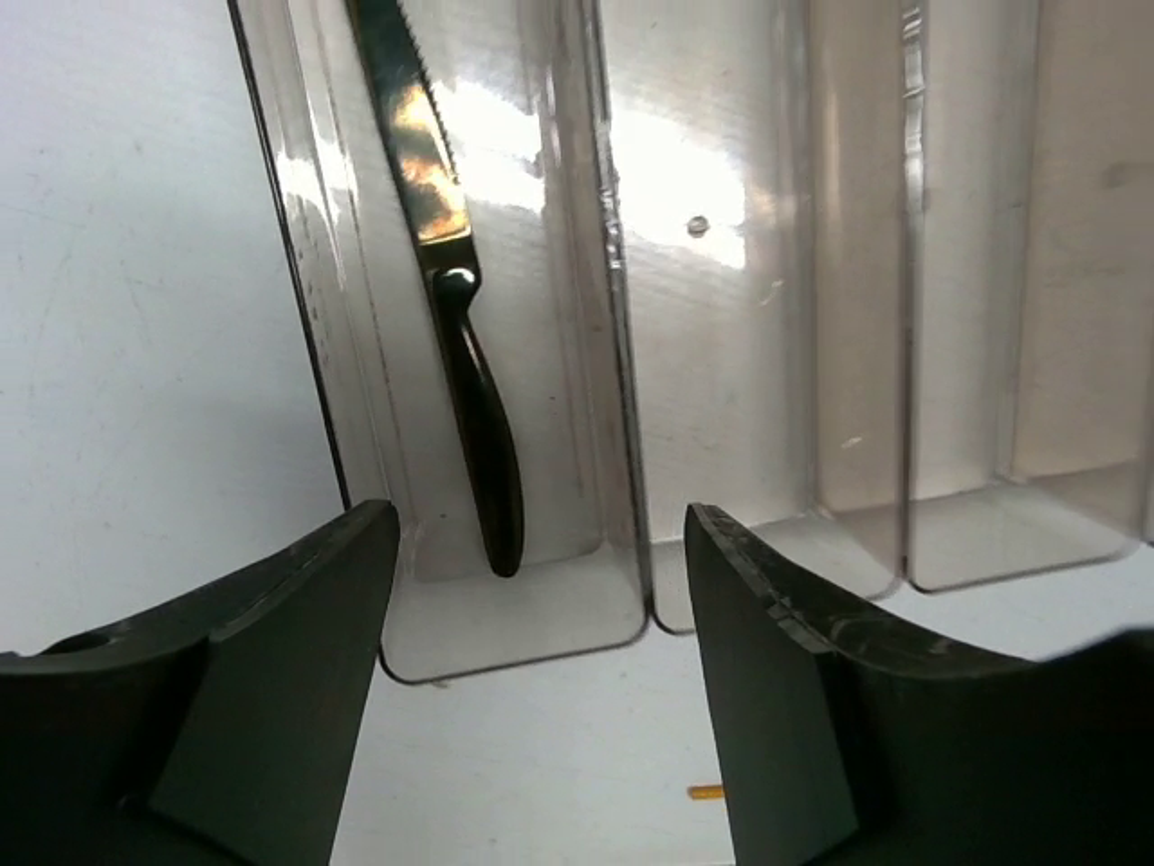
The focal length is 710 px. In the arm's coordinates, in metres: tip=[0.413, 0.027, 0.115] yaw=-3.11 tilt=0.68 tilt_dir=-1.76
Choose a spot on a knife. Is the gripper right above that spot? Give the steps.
Knife: at (415, 136)
Where the gripper would land: (503, 428)
Error right in the image ≈ -0.024 m
Error up in the image ≈ 0.092 m
Image right, in the arm's axes = (cos(yaw), sin(yaw)) = (cos(-3.11), sin(-3.11)) = (-1.000, -0.032)
Image up, in the arm's axes = (-sin(yaw), cos(yaw)) = (0.032, -1.000)
Move = error right * image right + error up * image up = -0.024 * (-1.000, -0.032) + 0.092 * (0.032, -1.000) = (0.027, -0.091) m
Target = tip + move = (0.413, 0.027) + (0.027, -0.091) = (0.440, -0.064) m
Distance to move = sqrt(0.027^2 + (-0.091)^2) = 0.095 m
Lined up (within 0.02 m)? 0.095 >= 0.02, so no
